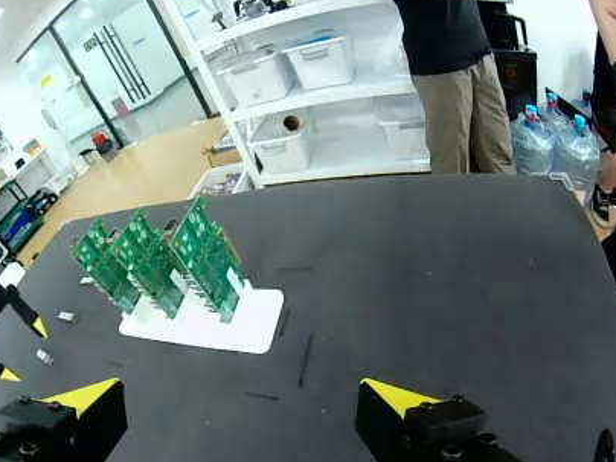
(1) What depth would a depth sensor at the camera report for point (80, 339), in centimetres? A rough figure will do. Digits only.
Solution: 38
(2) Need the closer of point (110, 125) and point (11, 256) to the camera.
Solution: point (11, 256)
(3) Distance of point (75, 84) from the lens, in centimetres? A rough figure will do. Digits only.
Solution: 308
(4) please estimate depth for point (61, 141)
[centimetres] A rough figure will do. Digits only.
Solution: 343
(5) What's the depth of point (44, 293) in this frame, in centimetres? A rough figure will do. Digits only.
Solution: 50
